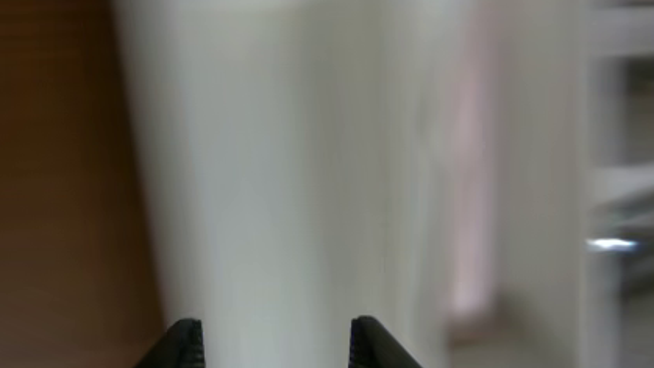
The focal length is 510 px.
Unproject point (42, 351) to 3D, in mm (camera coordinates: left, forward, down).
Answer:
(134, 230, 79)

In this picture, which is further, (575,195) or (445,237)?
(445,237)

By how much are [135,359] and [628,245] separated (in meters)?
0.263

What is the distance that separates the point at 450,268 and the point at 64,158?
19.5cm

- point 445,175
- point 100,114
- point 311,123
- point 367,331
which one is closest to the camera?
point 367,331

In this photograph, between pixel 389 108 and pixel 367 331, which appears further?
pixel 389 108

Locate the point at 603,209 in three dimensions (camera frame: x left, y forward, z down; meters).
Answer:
(-0.144, 0.278, 0.013)

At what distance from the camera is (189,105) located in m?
0.223

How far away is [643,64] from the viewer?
26.6 cm

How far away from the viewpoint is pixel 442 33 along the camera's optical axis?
24.4cm

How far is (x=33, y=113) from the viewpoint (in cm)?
20.9

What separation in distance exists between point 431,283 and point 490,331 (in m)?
0.042

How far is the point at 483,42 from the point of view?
0.820 ft

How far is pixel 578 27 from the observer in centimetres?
21.8

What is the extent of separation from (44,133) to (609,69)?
0.891ft

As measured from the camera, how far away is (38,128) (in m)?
0.211

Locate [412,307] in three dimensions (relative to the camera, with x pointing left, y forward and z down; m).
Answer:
(-0.044, 0.269, 0.064)

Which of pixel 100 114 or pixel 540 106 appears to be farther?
pixel 540 106

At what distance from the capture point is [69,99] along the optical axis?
0.211 meters

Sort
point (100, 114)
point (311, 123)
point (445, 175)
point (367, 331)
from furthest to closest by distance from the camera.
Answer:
1. point (445, 175)
2. point (311, 123)
3. point (100, 114)
4. point (367, 331)

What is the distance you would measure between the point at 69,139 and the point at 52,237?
4.6 cm

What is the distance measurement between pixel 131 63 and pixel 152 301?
0.367 ft

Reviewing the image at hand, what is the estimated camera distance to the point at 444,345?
0.269 metres
